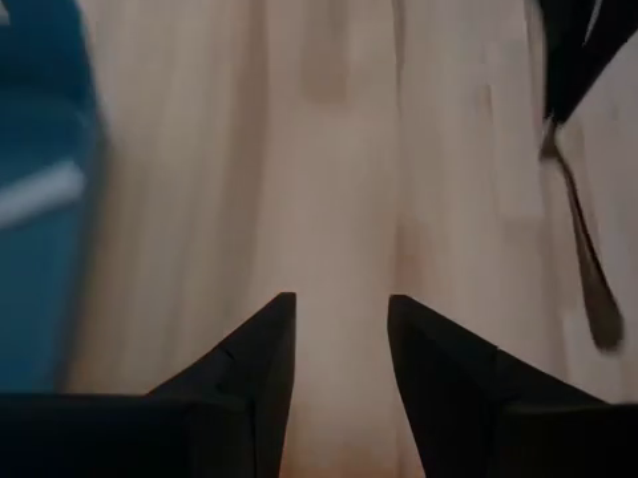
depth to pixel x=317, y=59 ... 14.9 inches
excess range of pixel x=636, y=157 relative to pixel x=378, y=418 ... 4.3 inches
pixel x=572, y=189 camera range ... 15.1 inches
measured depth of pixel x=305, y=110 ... 14.2 inches
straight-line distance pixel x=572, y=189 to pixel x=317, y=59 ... 10.0 inches
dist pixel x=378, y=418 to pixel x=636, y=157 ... 13.6 inches
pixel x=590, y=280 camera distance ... 14.2 inches
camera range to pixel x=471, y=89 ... 15.6 inches
